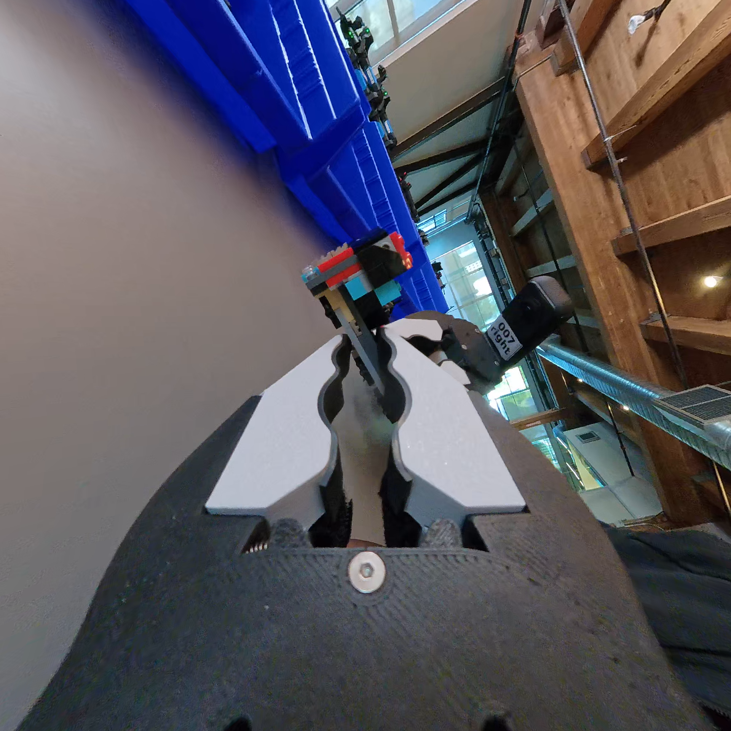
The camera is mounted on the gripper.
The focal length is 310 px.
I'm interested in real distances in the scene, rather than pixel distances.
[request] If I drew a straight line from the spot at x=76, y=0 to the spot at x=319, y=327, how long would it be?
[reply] around 9 inches
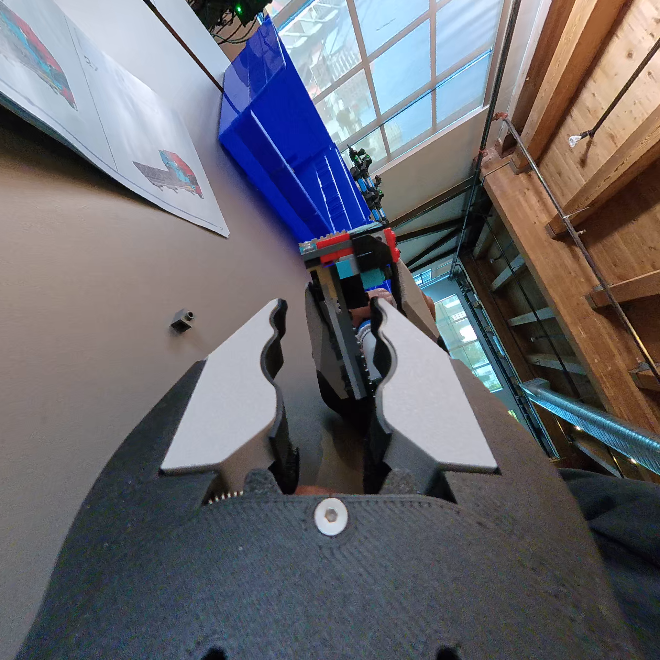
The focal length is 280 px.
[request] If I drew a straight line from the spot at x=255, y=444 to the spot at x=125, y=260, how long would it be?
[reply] around 5 inches
